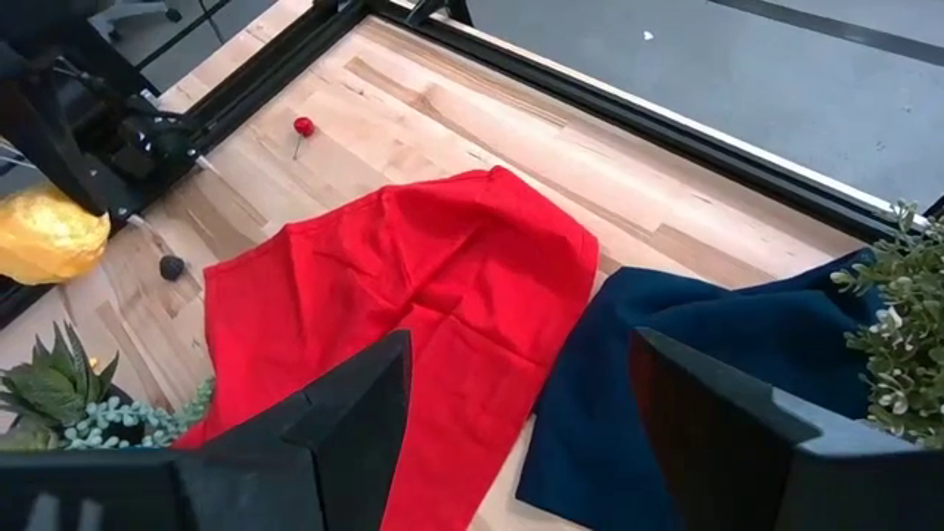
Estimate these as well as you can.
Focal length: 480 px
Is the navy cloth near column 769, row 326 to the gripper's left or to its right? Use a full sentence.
Measured against the claw, the navy cloth near column 769, row 326 lies right.

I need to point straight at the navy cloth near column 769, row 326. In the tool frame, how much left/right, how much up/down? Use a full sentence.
Aligning the claw with the navy cloth near column 769, row 326 in gripper coordinates takes 19.4 centimeters to the right and 10.4 centimeters down.

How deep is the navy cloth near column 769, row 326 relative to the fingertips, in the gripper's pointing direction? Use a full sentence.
Depth-wise, along the approach, the navy cloth near column 769, row 326 lies in front of the fingers by 20.8 centimeters.

